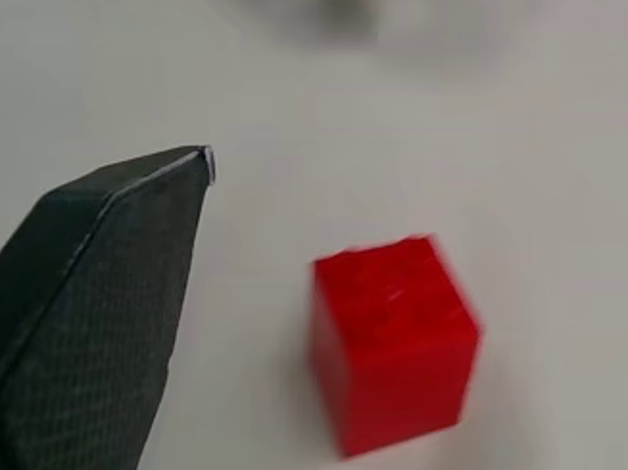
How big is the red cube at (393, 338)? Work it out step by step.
Physical span ≈ 4.7 cm
Edge pixels: (365, 249), (422, 432)
Span in pixels = √((422 - 365)² + (432 - 249)²) = 192 px
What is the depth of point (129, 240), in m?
0.07
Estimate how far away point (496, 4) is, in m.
0.37
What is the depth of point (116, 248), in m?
0.07
